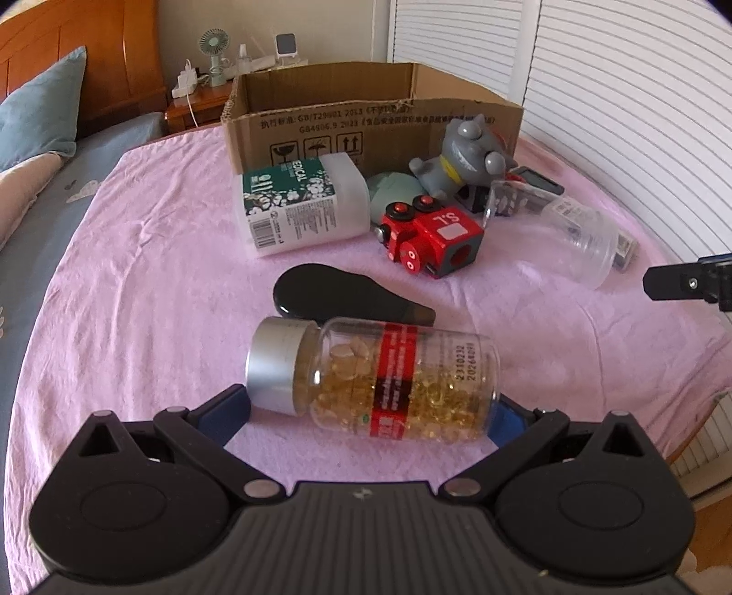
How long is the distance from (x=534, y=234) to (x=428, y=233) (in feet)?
0.341

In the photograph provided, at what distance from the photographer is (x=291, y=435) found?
0.140 m

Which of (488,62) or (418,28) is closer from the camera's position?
(488,62)

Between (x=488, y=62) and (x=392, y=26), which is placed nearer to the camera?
(x=488, y=62)

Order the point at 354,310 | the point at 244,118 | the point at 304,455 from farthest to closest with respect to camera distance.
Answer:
the point at 244,118
the point at 354,310
the point at 304,455

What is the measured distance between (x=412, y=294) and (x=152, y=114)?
1.046m

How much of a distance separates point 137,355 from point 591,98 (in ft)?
2.299

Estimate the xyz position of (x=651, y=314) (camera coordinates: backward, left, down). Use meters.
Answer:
(-0.189, -0.218, 0.006)

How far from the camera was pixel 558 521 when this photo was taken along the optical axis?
0.044 metres

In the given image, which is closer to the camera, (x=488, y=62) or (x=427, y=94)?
(x=427, y=94)

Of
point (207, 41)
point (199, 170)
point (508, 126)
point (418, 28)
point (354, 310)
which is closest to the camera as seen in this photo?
point (354, 310)

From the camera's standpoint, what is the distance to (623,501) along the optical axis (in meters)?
0.044

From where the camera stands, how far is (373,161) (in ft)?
0.817

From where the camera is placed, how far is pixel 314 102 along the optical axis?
40.7 centimetres

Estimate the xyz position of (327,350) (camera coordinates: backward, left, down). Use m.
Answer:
(-0.119, 0.012, 0.015)

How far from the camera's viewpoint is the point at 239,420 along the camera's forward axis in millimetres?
126

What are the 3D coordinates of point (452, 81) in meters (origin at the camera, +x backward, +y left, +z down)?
(-0.333, -0.107, -0.270)

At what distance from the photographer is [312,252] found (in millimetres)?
218

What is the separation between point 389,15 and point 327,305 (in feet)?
4.532

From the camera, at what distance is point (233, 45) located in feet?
2.916

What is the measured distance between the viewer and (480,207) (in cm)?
25.2

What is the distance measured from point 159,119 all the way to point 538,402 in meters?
1.059

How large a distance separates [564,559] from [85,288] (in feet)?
0.976
